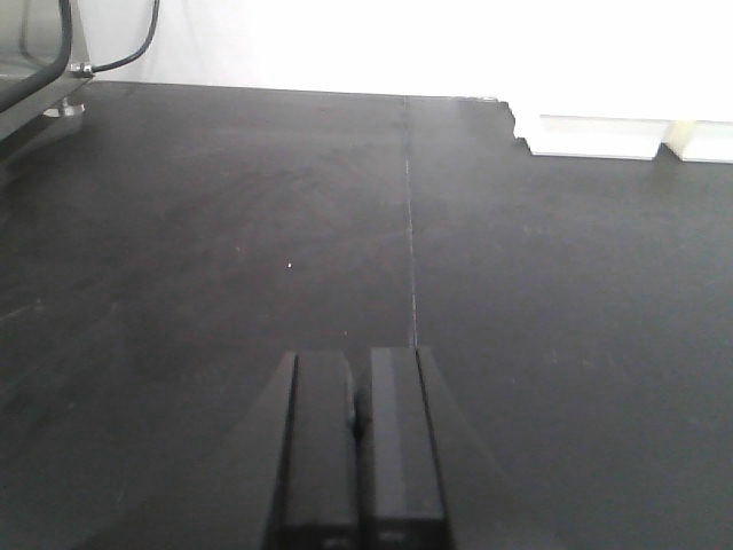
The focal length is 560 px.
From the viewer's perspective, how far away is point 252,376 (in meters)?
0.33

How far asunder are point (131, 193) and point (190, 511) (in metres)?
0.50

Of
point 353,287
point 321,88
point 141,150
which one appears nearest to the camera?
point 353,287

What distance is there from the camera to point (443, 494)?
0.240ft

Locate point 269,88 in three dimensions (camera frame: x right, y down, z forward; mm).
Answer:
(-122, -236, 813)

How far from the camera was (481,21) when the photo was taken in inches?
29.52

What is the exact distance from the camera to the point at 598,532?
255 millimetres

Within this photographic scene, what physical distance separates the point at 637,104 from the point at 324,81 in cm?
41.2

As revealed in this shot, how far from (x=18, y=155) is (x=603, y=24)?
2.331 ft

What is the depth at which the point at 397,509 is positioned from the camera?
0.07 meters

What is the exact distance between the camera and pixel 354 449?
86 mm

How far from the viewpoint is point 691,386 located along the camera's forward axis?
0.33 m

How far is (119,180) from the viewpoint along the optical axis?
0.55 m

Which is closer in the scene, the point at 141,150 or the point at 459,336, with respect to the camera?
the point at 459,336

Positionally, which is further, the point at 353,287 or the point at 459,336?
the point at 353,287

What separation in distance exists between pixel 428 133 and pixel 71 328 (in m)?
0.45

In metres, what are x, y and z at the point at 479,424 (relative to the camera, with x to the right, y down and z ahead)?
(0.067, 0.092, 0.305)

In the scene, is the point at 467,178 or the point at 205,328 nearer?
the point at 205,328

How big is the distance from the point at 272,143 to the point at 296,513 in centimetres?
59.1

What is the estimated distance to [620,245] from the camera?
1.530 feet

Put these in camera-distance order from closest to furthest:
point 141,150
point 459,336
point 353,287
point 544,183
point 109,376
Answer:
point 109,376 < point 459,336 < point 353,287 < point 544,183 < point 141,150

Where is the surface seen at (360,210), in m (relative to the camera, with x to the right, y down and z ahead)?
(0.005, -0.038, 0.508)

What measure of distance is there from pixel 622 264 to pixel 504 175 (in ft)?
0.56
